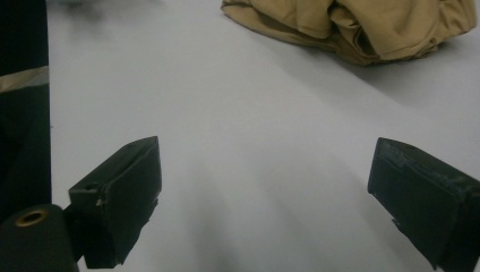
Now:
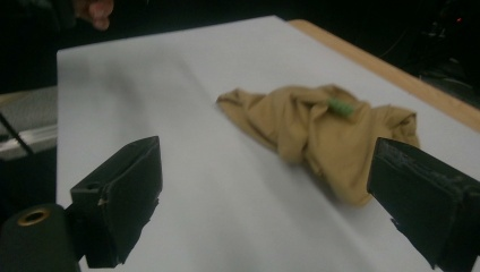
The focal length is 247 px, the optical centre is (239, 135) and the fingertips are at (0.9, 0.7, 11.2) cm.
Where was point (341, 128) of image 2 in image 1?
out of view
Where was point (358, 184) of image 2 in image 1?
[404, 31]
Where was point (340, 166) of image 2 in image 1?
[380, 9]
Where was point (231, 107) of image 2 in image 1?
[239, 9]
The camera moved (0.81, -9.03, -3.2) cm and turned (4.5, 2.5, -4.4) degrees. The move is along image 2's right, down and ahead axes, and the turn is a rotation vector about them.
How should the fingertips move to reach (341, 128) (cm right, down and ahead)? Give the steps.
Same point in image 1: out of view, so can't triangulate
Depth by eye ≈ 22.9 cm
Right of the camera = (x - centre x) × depth / focal length = (341 - 239) × 22.9 / 247 = 9.5 cm
Down from the camera = (y - centre y) × depth / focal length = (128 - 135) × 22.9 / 247 = -0.6 cm
Offset = (right, down, depth) - fingertips = (9.5, -0.6, 22.9) - (0.9, 0.7, 11.2) = (8.6, -1.3, 11.7) cm
Is that point where the fingertips would close? no
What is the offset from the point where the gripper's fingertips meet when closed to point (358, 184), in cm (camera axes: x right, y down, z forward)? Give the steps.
Same point in image 1: (404, 31)
Lens distortion: small
Corrected for the turn = (404, 31) rotated by (-4.5, -2.5, 4.4) degrees = (391, 67)
Shift in y = 67 - 184 = -117 px
Pixels from centre = 67 - 135 = -68 px
Depth = (focal length × move down - pixels from centre × move ahead) / shift = (247 × (-9.03) - (-68) × (-3.2)) / (-117) = (-2230.41 - 217.6) / (-117) = -2448.01 / (-117) = 20.9 cm
Right of the camera = (x - centre x) × depth / focal length = (358 - 239) × 20.9 / 247 = 10.1 cm
Down from the camera = (y - centre y) × depth / focal length = (184 - 135) × 20.9 / 247 = 4.1 cm
Offset = (right, down, depth) - fingertips = (10.1, 4.1, 20.9) - (0.9, 0.7, 11.2) = (9.2, 3.4, 9.7) cm
Is that point where the fingertips would close? no
